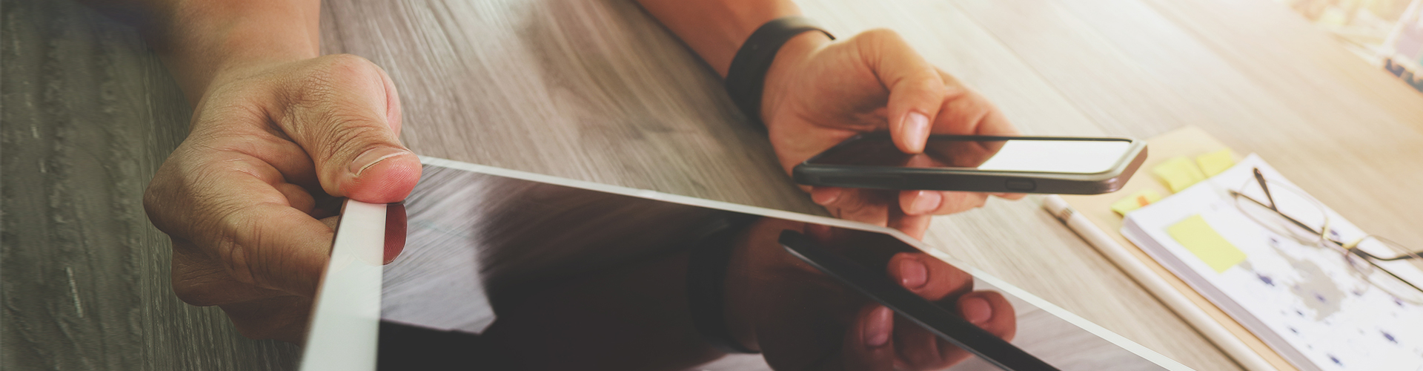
Quick one: depth of the smartphone at pixel x=979, y=165?
=> 27.9 cm from the camera.
In the real world, how long is the smartphone at pixel x=979, y=165?
=> Around 13.0 cm, longest side.
